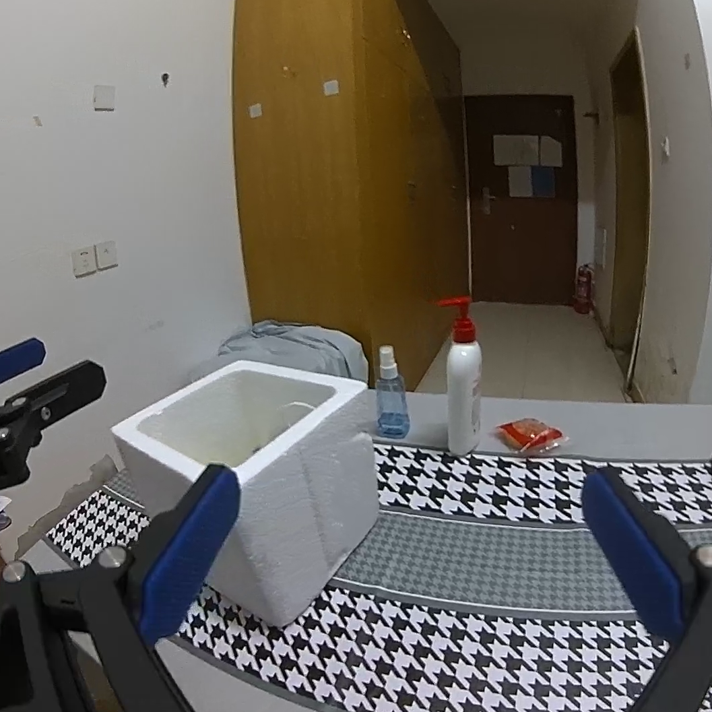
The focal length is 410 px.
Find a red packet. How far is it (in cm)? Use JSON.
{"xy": [529, 435], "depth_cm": 51.2}
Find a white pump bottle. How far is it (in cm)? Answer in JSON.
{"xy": [465, 393], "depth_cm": 49.1}
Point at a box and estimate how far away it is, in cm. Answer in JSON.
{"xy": [275, 484], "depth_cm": 26.1}
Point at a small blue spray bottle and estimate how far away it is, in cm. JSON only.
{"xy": [391, 403], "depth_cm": 56.1}
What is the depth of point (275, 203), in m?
1.57
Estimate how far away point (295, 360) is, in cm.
146.5
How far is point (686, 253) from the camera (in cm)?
131.3
